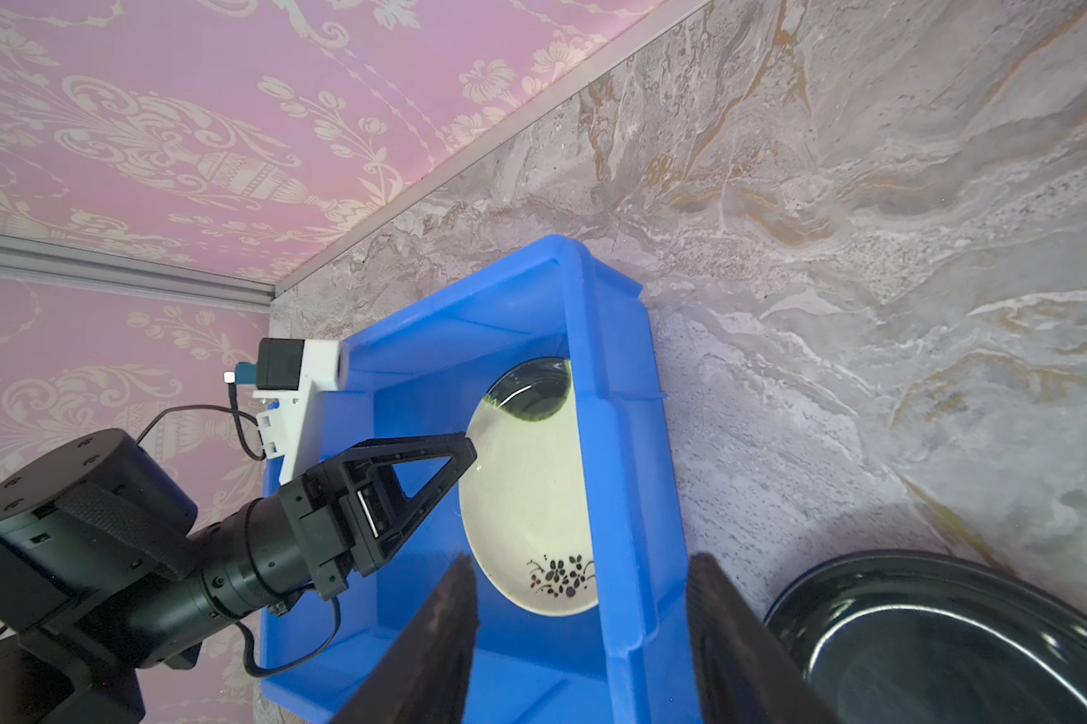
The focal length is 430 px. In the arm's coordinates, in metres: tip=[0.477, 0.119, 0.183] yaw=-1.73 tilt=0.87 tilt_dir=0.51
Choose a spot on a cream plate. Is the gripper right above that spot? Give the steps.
Cream plate: pixel (528, 492)
Going straight down, the gripper lands at: (764, 491)
Offset right in the image ≈ -0.159 m
Offset up in the image ≈ -0.014 m
Image right, in the arm's axes = (cos(yaw), sin(yaw)) = (cos(-1.73), sin(-1.73)) = (-0.159, -0.987)
Image up, in the arm's axes = (-sin(yaw), cos(yaw)) = (0.987, -0.159)
Move = offset right × image right + offset up × image up = -0.159 × (-0.159, -0.987) + (-0.014) × (0.987, -0.159) = (0.011, 0.159) m
New position = tip + move = (0.477, 0.119) + (0.011, 0.159) = (0.488, 0.278) m
Length of the move = √(0.011² + 0.159²) = 0.159 m
Lined up (within 0.02 m)? 0.159 ≥ 0.02, so no
